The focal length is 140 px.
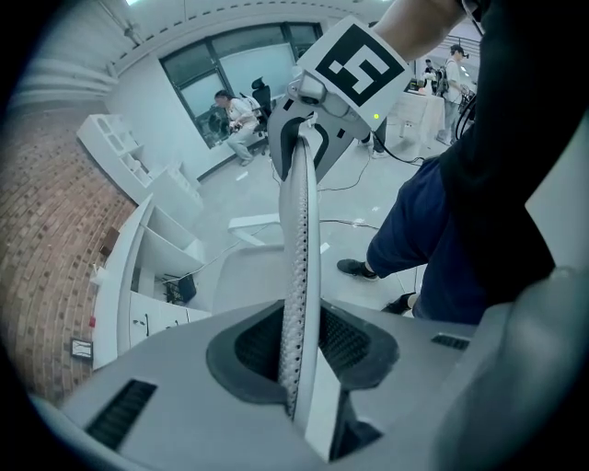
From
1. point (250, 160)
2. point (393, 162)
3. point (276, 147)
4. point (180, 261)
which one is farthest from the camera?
point (250, 160)

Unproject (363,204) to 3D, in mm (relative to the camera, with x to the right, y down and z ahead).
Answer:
(571, -245, 1116)

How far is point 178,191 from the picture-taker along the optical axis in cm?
135.1

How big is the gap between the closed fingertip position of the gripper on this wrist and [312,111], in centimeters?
18.8

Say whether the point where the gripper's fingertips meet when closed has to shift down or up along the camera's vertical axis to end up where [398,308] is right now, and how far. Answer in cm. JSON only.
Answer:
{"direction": "down", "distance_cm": 35.7}

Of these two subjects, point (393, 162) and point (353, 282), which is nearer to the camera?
point (353, 282)

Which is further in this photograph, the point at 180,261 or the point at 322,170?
the point at 180,261

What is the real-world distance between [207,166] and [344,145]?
3.119 meters

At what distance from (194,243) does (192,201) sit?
64.2 centimetres

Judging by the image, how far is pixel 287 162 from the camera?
17.9cm

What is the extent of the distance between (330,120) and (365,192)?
4.065ft

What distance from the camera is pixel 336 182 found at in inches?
52.65

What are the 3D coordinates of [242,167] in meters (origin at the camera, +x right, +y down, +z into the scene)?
(-0.904, -1.090, 2.104)

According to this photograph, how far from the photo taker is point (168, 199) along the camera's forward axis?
4.331ft

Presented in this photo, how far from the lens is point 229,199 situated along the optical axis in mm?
1678

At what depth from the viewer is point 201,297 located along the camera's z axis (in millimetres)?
1001

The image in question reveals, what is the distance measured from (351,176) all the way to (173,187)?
204.1cm

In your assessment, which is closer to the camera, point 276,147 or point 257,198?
point 276,147

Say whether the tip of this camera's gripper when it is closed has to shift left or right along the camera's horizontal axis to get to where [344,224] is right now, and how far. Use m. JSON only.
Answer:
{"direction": "right", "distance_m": 0.370}

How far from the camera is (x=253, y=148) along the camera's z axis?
2431 millimetres

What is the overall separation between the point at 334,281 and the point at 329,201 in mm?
700

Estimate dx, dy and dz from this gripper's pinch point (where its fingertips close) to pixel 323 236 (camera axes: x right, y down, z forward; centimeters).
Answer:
(19.6, -2.4, 93.7)

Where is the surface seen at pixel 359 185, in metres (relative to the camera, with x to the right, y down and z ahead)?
(0.611, -0.466, 1.248)

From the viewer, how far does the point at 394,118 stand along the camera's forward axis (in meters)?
2.070

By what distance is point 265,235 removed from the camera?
1206mm

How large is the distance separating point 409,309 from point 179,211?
240.0 cm

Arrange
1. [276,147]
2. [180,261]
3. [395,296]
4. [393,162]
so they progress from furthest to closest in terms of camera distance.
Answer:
[393,162] > [180,261] > [395,296] > [276,147]
